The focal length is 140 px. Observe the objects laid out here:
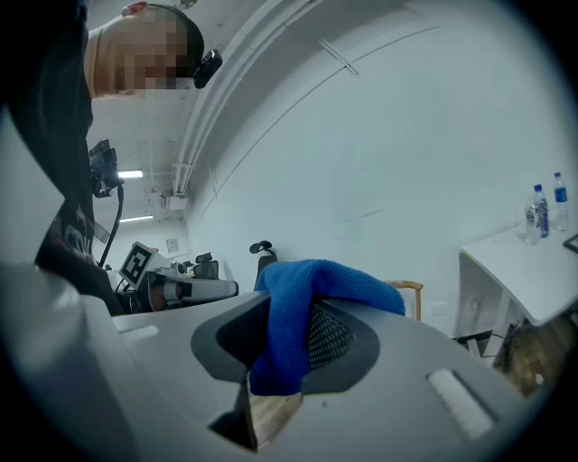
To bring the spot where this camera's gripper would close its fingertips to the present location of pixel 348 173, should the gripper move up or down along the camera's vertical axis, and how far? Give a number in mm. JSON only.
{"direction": "up", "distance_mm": 407}

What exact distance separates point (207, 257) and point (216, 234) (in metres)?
0.480

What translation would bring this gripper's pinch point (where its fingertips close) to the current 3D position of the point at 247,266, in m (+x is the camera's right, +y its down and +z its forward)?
(-0.585, 0.498, 1.766)

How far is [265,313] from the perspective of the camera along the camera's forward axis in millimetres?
84

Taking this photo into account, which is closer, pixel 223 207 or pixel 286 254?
pixel 286 254

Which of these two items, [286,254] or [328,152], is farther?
[286,254]

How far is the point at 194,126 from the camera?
51.79 inches

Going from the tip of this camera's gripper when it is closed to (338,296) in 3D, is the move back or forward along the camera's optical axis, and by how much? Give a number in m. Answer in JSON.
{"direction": "back", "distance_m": 0.025}

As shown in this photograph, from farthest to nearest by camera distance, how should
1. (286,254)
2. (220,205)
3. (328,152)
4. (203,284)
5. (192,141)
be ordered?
(220,205) → (192,141) → (286,254) → (328,152) → (203,284)

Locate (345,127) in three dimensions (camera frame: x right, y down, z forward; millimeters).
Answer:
(372, -667, 745)

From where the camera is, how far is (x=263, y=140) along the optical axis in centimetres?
124.4

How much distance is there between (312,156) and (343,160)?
24.3 centimetres

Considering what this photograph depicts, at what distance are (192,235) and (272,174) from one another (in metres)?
4.171

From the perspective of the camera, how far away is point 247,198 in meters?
1.572

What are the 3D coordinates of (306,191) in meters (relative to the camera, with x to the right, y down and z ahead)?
(0.136, -0.286, 1.040)

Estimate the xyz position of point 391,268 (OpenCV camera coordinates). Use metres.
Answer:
(0.634, 0.249, 0.713)

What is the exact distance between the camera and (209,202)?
96.83 inches

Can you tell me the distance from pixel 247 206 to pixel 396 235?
151.0 cm

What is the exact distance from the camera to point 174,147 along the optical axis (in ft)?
6.899

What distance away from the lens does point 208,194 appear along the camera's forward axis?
2.433 metres

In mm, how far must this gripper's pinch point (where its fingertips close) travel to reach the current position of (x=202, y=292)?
142

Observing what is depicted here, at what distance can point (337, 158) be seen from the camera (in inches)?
32.72

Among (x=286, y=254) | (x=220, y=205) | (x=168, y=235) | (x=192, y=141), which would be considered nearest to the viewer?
(x=286, y=254)

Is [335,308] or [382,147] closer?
[335,308]

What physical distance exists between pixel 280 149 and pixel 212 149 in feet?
5.578

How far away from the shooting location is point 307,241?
111.6cm

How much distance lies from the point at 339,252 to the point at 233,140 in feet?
6.136
